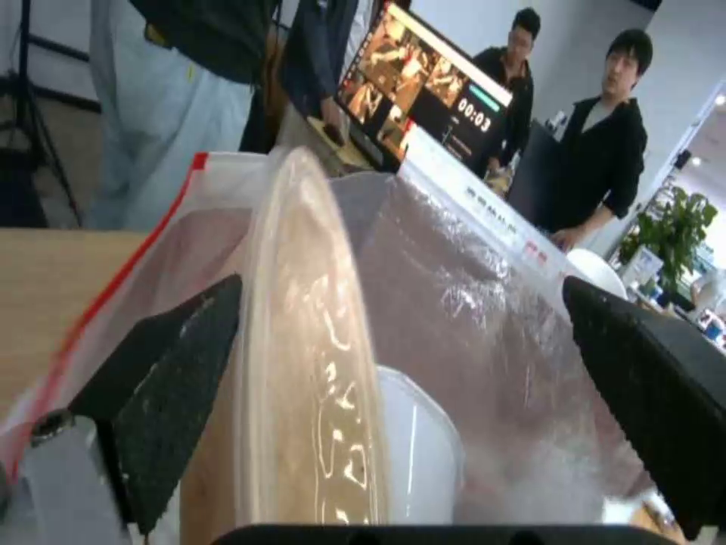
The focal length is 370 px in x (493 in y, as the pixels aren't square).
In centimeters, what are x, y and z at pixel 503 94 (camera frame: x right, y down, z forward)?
(40.9, -39.1, 106.7)

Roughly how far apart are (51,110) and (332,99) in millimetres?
1611

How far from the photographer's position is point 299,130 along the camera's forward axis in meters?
1.500

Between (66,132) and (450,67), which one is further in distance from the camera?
(66,132)

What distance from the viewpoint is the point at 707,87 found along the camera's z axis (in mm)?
3550

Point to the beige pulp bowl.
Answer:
(303, 341)

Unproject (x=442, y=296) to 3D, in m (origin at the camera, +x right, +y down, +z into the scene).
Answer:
(0.068, 0.015, 0.315)

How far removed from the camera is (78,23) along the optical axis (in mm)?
1868

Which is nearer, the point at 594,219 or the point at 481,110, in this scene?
the point at 481,110

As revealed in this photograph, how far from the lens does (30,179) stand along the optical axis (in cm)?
137.2

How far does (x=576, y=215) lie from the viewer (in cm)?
191.5

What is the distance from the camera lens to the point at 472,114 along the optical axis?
3.628 feet

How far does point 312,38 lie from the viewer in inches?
54.73

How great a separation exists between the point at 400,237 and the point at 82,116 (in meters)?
2.424

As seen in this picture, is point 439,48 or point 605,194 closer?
point 439,48

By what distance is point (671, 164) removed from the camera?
390.5 centimetres

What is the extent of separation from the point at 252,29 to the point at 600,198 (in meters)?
1.811

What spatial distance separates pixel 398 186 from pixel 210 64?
617 millimetres
